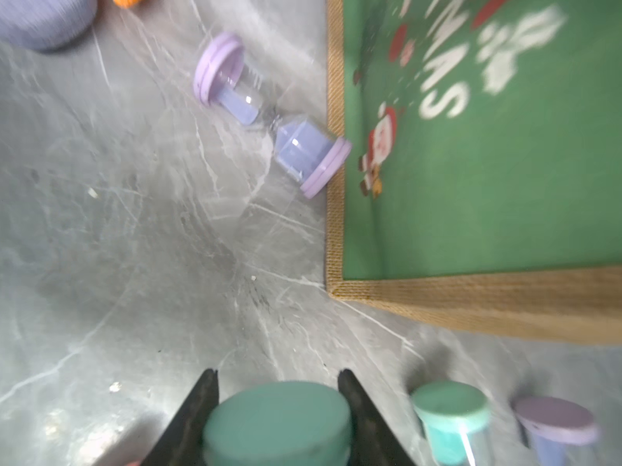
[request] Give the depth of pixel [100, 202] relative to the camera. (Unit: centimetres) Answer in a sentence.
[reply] It's roughly 14.3 cm from the lens.
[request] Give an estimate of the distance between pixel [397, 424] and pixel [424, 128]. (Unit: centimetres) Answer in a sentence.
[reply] I get 18.6 cm.
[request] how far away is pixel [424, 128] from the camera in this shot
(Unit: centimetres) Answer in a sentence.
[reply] It's about 12.1 cm away.
